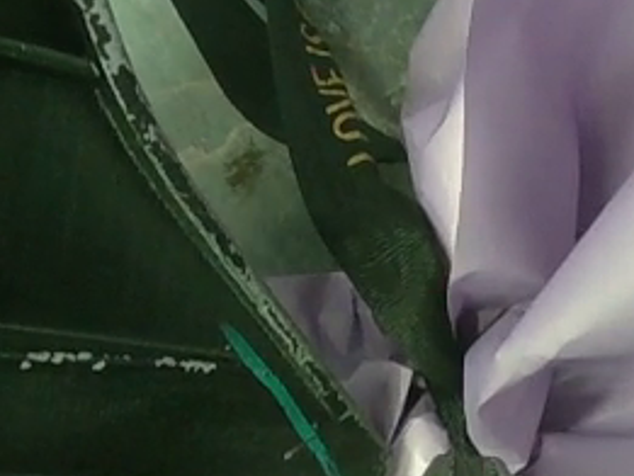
What's the depth of the surface at column 100, row 314 in this frame? Give it in centimeters. Roughly is fine. Tell me briefly. Answer: 14 centimetres.
Compared with the surface at column 166, row 367, is the surface at column 256, row 49 farther from the camera? Answer: yes
Please report the distance between the lens and the surface at column 385, row 176. Give it in centimeters. Roughly is fine. Tell me briefly. Answer: That's 19 centimetres.
nearer the camera? the surface at column 581, row 287 or the surface at column 285, row 105
Tell me briefly. Answer: Looks like the surface at column 581, row 287.
how far the surface at column 513, row 47 from the surface at column 285, row 105
Give it in centimeters. Roughly is fine. Tell me briefly. Answer: Close to 5 centimetres.
